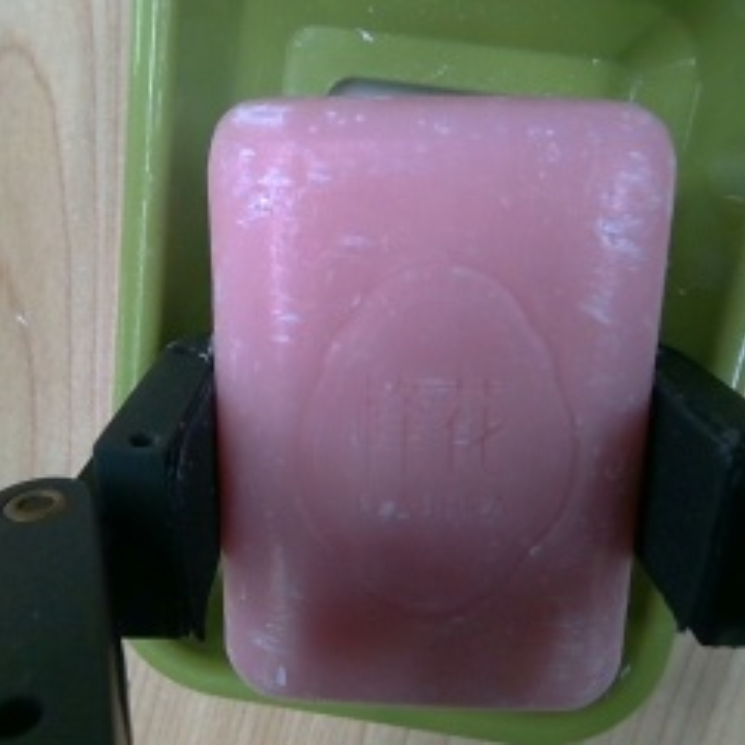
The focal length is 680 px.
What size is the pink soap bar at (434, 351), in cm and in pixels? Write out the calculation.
Physical size ~ 6.9 cm
Edge pixels: (421, 701), (445, 96)
Size in pixels = sqrt((445 - 421)**2 + (701 - 96)**2) = 605 px
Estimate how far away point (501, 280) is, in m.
0.070
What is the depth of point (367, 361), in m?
0.072
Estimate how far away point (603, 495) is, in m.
0.076
